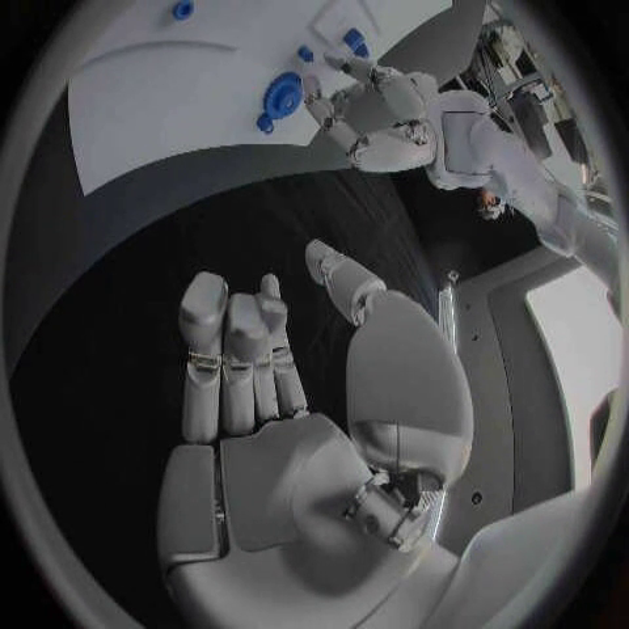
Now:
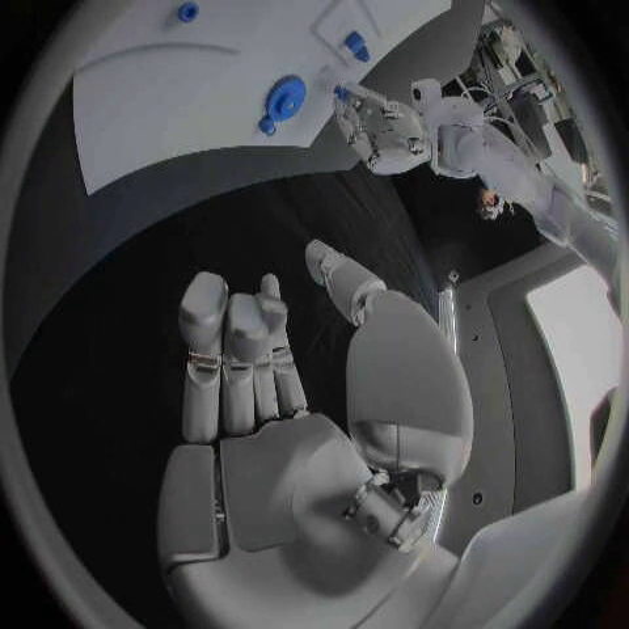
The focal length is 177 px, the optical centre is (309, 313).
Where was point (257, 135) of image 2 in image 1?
[255, 133]
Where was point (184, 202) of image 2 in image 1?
[182, 201]
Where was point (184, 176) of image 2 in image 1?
[182, 174]
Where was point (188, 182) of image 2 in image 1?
[186, 181]
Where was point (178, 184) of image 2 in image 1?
[177, 182]
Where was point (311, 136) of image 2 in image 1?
[309, 135]
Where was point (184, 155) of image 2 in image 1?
[182, 153]
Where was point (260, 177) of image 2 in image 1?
[259, 176]
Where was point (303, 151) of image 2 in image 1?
[301, 149]
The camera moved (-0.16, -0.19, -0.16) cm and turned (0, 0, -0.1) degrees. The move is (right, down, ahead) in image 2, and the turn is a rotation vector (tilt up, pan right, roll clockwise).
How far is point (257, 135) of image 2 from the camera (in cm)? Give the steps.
In image 1: (255, 133)
Lens distortion: too large to triangulate
Depth by eye: about 20.6 cm
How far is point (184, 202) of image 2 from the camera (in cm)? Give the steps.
In image 1: (182, 201)
Lens distortion: too large to triangulate
Depth by eye: about 20.9 cm
